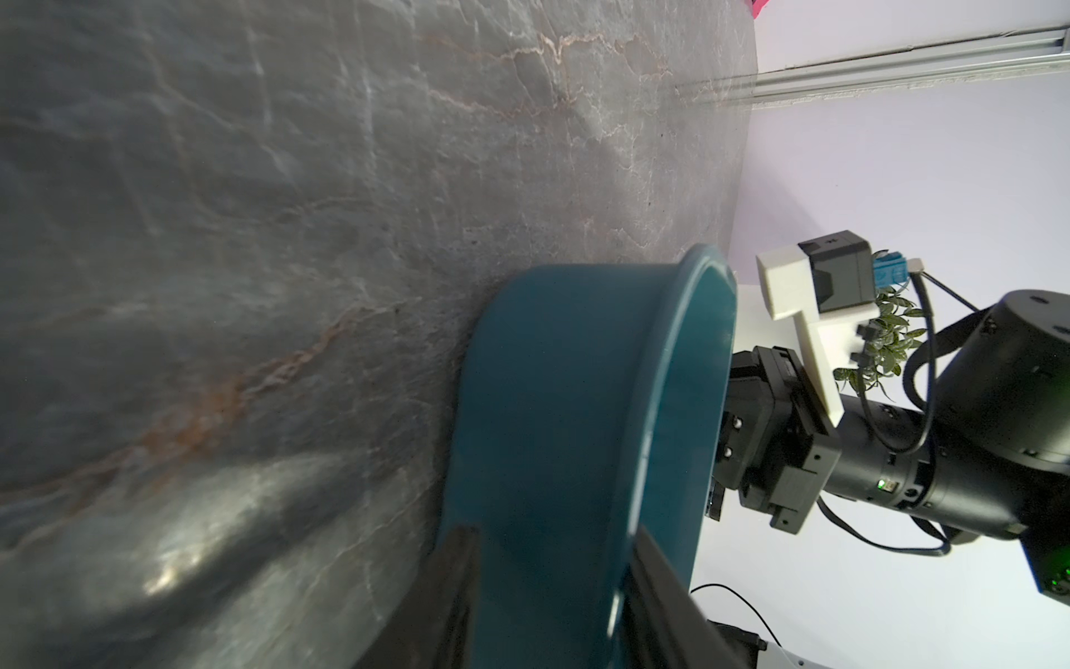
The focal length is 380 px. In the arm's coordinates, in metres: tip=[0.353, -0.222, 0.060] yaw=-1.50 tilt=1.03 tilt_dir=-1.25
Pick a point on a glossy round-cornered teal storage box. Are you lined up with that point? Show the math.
Glossy round-cornered teal storage box: pixel (599, 356)
Going straight down, the gripper lands at: (537, 543)
Gap right in the picture ~ 0.019 m
Gap up in the picture ~ 0.043 m
Picture right, in the arm's axes = (cos(yaw), sin(yaw)) = (cos(-1.50), sin(-1.50)) = (0.071, -0.997)
Picture up, in the arm's axes = (-sin(yaw), cos(yaw)) = (0.997, 0.071)
Move = gap right * picture right + gap up * picture up = 0.019 * (0.071, -0.997) + 0.043 * (0.997, 0.071) = (0.044, -0.016) m
Goal = tip + move = (0.353, -0.222) + (0.044, -0.016) = (0.397, -0.238) m
Distance to move = sqrt(0.044**2 + (-0.016)**2) = 0.047 m
Lined up (within 0.02 m)? 0.047 >= 0.02, so no
